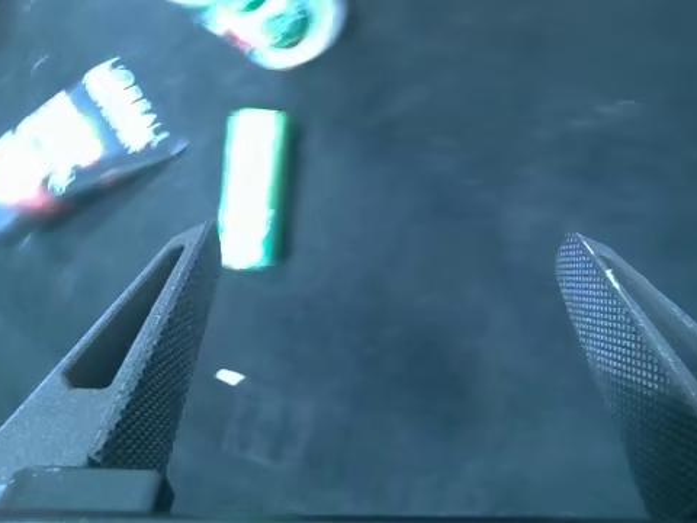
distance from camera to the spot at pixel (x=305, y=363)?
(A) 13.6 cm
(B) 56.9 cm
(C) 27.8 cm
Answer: C
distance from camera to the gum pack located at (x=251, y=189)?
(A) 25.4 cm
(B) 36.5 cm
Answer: A
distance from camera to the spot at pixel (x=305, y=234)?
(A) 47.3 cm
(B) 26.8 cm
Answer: B
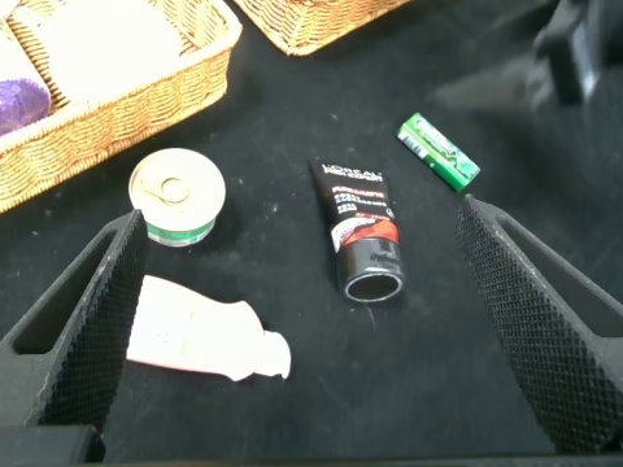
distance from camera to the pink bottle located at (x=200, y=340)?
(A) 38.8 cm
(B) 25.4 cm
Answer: B
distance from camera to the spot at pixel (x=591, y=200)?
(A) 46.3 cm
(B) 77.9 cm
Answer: A
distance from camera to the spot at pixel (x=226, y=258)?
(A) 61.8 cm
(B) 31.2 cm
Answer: B
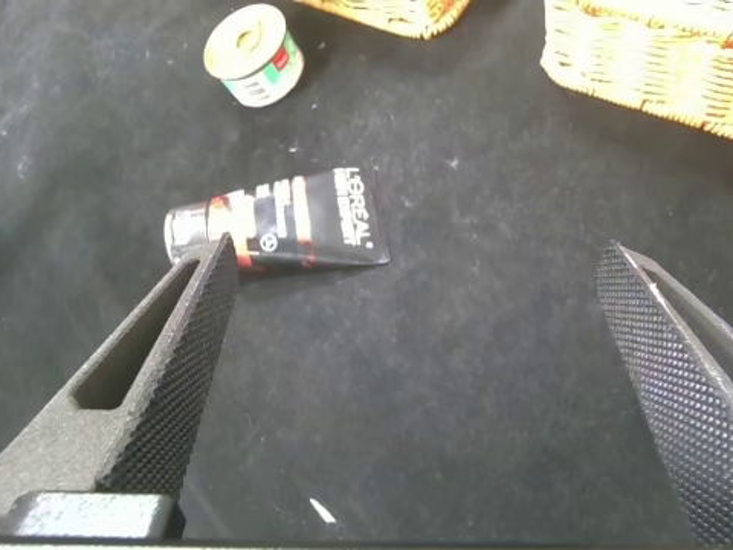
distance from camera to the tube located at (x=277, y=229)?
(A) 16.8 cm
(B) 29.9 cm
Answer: B
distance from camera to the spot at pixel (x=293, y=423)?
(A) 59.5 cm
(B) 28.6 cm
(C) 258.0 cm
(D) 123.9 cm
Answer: B
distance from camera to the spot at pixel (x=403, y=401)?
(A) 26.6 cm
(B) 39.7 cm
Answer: A
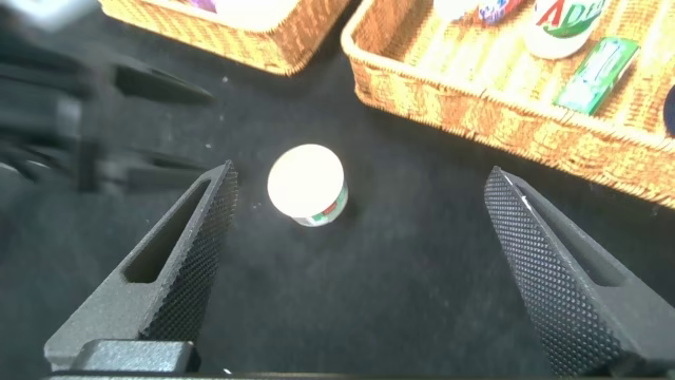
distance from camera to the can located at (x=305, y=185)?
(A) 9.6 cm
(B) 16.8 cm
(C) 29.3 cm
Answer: C
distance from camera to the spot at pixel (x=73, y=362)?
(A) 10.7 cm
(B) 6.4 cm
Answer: B
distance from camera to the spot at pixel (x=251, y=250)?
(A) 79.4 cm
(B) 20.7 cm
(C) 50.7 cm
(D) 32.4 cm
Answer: D
